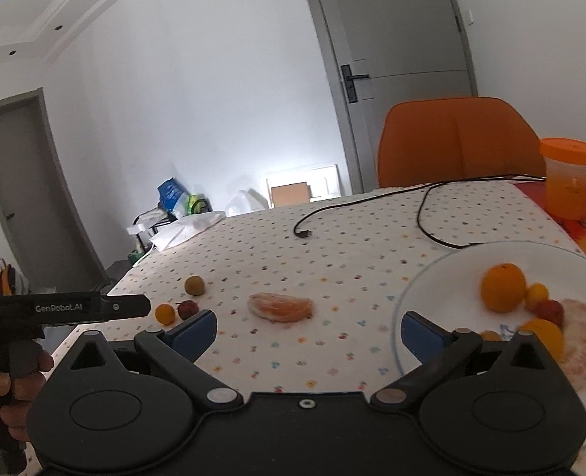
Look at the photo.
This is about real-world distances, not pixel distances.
> How long would a straight line from the spot at 95,126 to the spot at 139,23 be?
About 0.95 m
> If I'm looking through this camera, how far away is the spot at 131,134?
About 1.91 m
> depth from camera for the spot at 152,89
About 1.71 m
> Tell me: the spot at 139,23 or the spot at 95,126, which is nearer the camera?
The spot at 139,23
> Work out how far the spot at 381,343 is from the camera's viewpoint.
About 0.22 m
> Determine the distance from the spot at 448,155 to the spot at 358,48.
About 1.14 m
> What's the as-the-crow-flies distance from the spot at 381,343 to the spot at 131,134?
About 2.34 m
